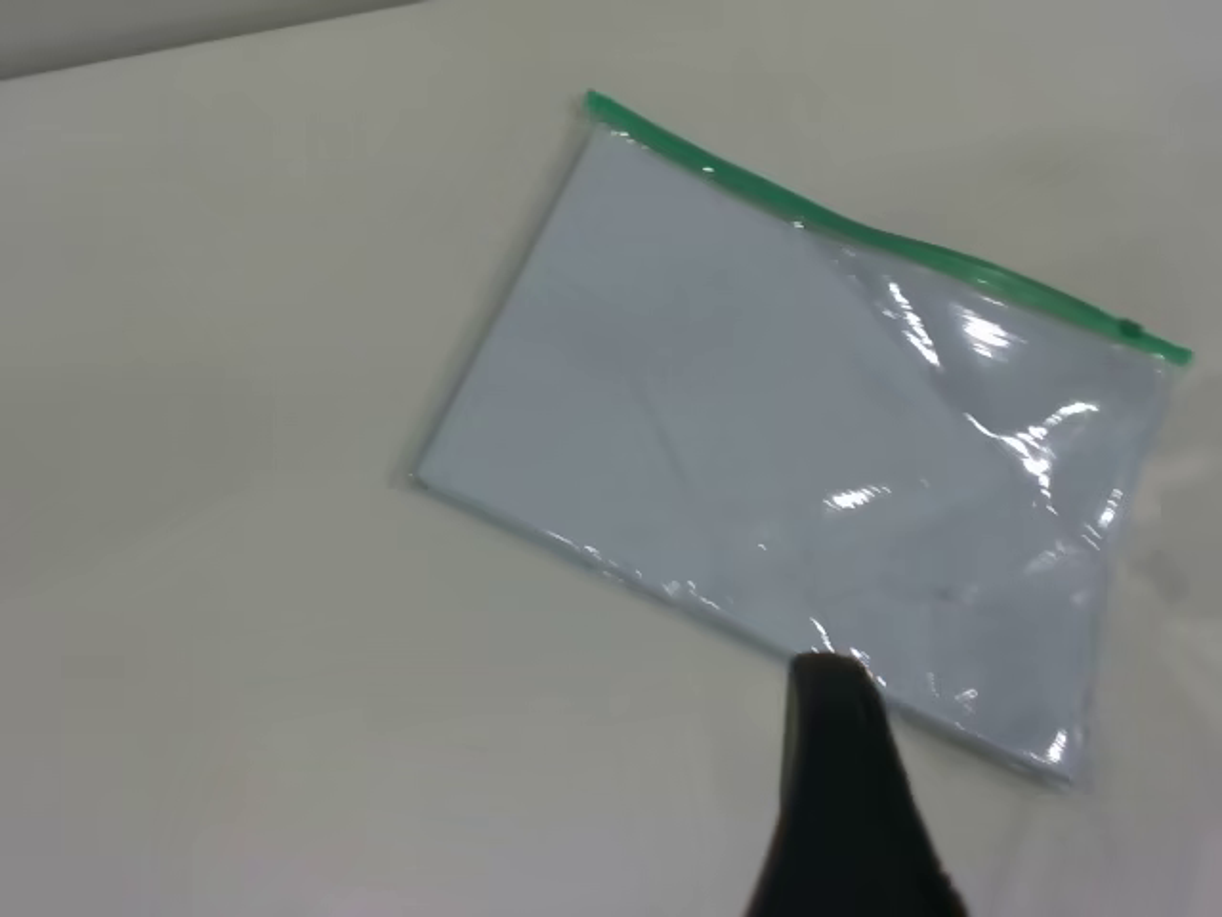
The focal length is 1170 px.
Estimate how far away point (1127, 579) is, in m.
0.555
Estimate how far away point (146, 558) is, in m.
0.442
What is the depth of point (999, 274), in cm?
61.6
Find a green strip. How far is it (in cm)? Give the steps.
Position in the image: (978, 272)
Opposite edges: (588, 111), (1185, 366)
Size in pixels = √((1185 - 588)² + (366 - 111)²) = 649 px
Physical size ≈ 33.7 cm
Depth = focal length × physical size / size in pixels = 1170 × 33.7 / 649 = 60.8 cm
